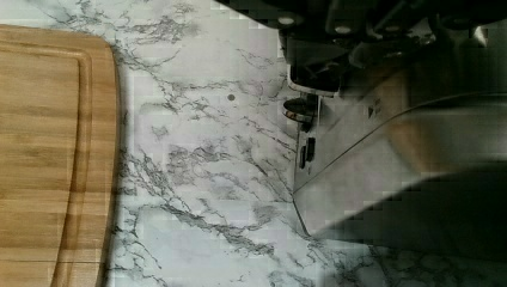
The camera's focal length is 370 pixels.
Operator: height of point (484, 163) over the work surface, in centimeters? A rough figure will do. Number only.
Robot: 17
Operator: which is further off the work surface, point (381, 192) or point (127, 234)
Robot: point (381, 192)
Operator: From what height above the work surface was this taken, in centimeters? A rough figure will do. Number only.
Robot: 27
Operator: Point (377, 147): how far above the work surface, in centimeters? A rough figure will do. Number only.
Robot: 14
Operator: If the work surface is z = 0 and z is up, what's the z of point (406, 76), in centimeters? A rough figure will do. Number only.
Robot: 16
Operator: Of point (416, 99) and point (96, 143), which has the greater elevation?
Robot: point (416, 99)
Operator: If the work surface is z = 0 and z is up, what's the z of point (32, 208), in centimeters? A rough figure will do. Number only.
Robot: 2
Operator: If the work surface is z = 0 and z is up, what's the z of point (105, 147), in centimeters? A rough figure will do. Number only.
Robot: 2
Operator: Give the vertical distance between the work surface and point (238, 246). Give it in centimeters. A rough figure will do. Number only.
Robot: 0
